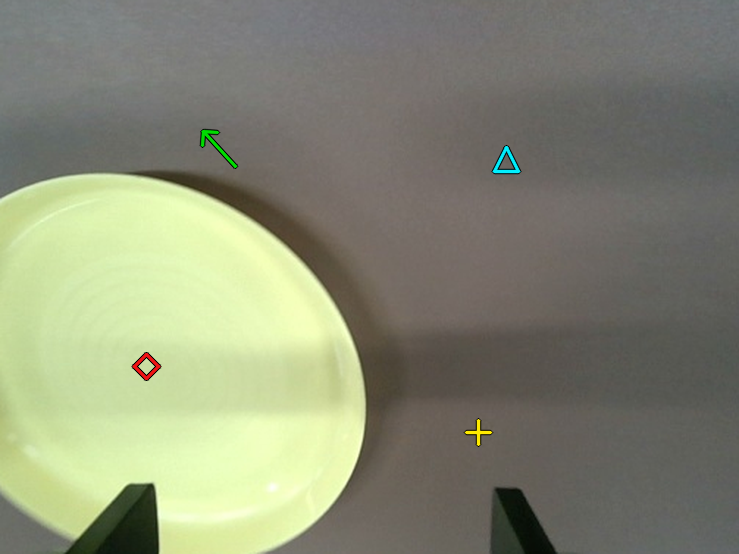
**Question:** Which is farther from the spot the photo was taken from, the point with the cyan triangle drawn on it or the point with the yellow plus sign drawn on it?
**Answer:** point with the yellow plus sign drawn on it

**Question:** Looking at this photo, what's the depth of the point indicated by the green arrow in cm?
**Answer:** 20.8

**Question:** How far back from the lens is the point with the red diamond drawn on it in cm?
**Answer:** 24.3

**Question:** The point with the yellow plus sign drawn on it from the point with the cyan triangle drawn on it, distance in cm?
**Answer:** 11.6

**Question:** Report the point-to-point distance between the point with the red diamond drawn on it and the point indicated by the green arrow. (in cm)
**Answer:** 10.4

